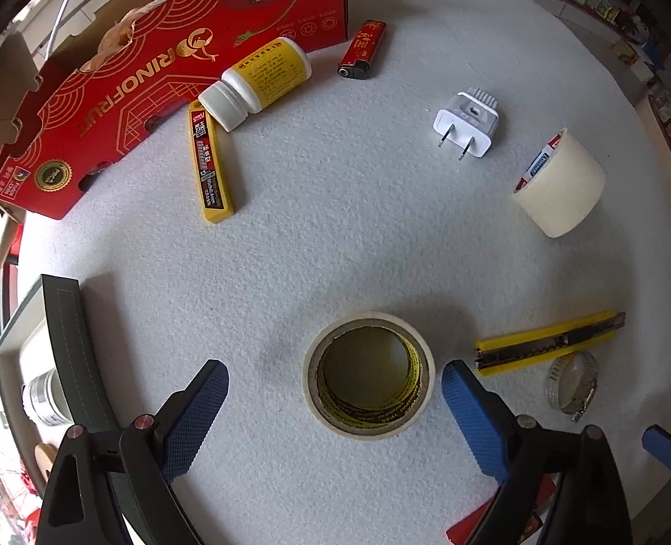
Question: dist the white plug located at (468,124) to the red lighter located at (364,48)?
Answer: I get 3.5 inches.

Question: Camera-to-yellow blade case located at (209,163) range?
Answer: Around 5.0 inches.

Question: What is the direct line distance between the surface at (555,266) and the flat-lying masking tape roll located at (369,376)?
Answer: ~4.5 inches

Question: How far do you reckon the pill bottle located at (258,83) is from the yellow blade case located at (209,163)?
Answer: 2.0 inches or so.

